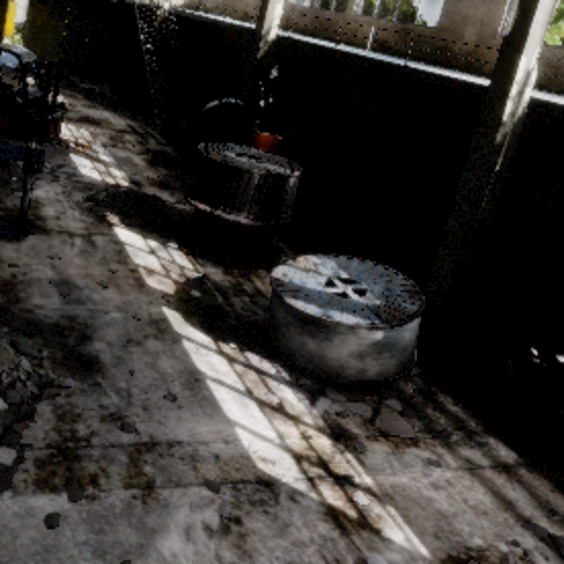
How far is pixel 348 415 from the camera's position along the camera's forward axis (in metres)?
8.99

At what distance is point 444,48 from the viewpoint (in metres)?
16.7

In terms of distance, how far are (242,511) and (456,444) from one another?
3341 millimetres

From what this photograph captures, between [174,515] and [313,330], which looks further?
[313,330]

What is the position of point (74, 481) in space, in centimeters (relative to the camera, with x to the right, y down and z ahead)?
(-200, 186, 649)

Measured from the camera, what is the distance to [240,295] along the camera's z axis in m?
11.3

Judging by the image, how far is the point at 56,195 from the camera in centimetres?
1331

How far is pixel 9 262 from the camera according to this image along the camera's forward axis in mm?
9978

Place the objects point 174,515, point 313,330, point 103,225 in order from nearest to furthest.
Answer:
point 174,515
point 313,330
point 103,225

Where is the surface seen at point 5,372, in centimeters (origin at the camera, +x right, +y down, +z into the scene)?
(-302, 101, 707)

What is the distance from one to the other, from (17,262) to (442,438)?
642 cm

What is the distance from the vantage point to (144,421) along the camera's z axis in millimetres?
7603

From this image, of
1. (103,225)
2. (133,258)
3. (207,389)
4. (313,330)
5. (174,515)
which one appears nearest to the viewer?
(174,515)

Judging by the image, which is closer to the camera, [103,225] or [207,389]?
[207,389]

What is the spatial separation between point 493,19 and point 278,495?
1246 cm

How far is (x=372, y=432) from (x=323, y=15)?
1599 centimetres

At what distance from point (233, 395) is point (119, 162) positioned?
1004 cm

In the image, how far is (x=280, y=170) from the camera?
1250cm

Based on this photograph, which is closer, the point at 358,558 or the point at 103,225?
the point at 358,558

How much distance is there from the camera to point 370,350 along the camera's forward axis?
9308 millimetres

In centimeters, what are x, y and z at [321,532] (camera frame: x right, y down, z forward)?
(27, 226, 705)

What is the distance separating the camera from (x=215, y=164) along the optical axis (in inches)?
477

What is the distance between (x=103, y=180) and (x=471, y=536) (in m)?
10.5
